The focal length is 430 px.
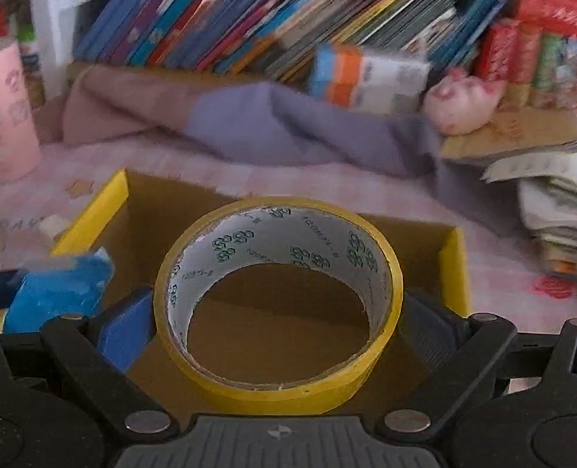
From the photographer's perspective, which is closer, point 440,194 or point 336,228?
point 336,228

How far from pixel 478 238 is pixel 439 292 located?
8.44 inches

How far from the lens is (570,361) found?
6.8cm

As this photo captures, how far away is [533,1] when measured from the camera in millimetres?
483

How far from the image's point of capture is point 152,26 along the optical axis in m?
0.60

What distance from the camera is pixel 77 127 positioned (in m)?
0.52

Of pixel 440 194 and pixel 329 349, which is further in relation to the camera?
pixel 440 194

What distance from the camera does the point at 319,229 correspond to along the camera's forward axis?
0.17 meters

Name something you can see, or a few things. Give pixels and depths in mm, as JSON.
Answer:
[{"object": "rumpled purple cloth", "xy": [268, 127], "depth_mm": 518}, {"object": "bookshelf", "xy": [292, 3], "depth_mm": 539}]

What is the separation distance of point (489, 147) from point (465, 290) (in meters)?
0.31

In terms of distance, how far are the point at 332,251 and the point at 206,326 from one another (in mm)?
199

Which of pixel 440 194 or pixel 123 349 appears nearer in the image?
pixel 123 349

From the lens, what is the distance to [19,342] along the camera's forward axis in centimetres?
7.9

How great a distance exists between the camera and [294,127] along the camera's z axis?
0.53 metres

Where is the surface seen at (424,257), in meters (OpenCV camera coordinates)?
(0.090, 0.017, 0.283)

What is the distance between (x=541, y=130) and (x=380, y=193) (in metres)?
0.22

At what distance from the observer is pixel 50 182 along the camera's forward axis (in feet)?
1.53

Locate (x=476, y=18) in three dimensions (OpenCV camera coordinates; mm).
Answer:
(260, -287, 508)
